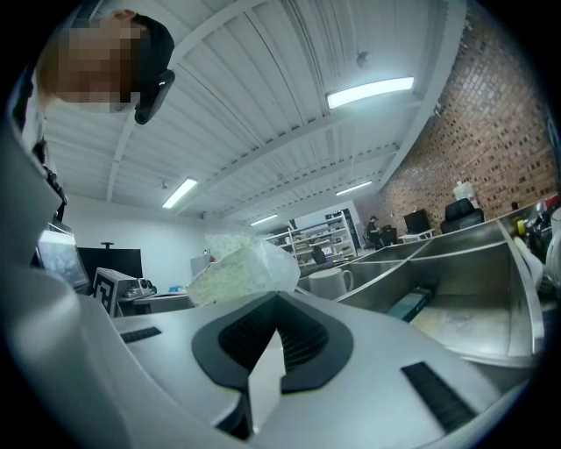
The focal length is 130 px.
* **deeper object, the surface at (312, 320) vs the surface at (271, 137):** The surface at (271, 137).
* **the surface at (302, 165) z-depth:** 2.59 m.
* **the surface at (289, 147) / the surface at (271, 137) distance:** 0.39 m.
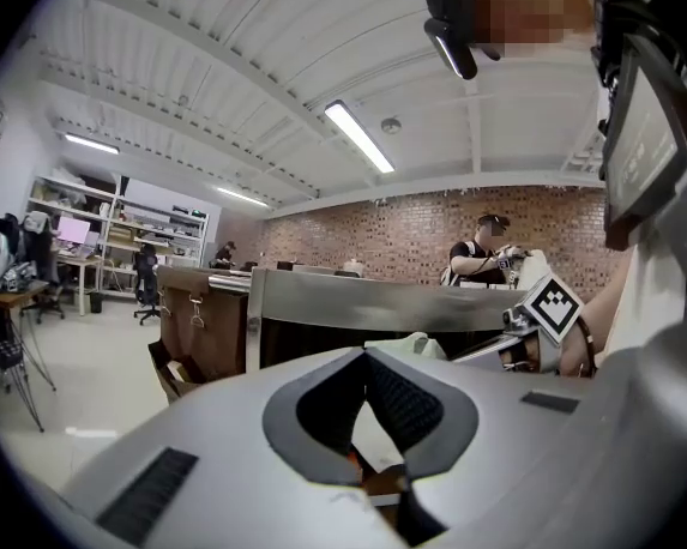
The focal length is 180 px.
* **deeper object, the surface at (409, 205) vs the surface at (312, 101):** The surface at (409, 205).
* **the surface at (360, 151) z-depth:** 2.12 m.
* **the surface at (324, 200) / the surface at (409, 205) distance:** 1.67 m.
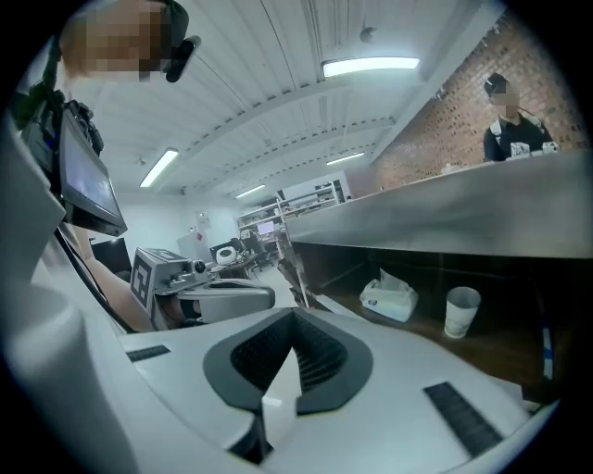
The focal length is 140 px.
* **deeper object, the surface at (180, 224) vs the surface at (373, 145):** The surface at (373, 145).
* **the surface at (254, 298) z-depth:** 0.13 m.
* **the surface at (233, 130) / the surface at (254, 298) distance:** 2.42 m.
